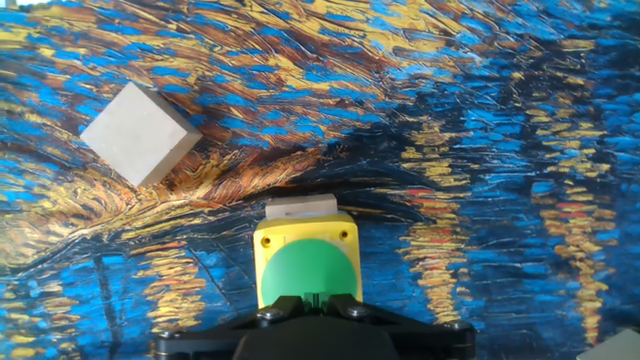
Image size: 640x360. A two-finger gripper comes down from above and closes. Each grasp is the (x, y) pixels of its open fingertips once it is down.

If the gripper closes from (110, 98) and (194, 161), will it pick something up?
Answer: Yes

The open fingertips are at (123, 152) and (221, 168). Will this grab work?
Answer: No

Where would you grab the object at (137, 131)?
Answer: [[139, 188], [154, 82]]

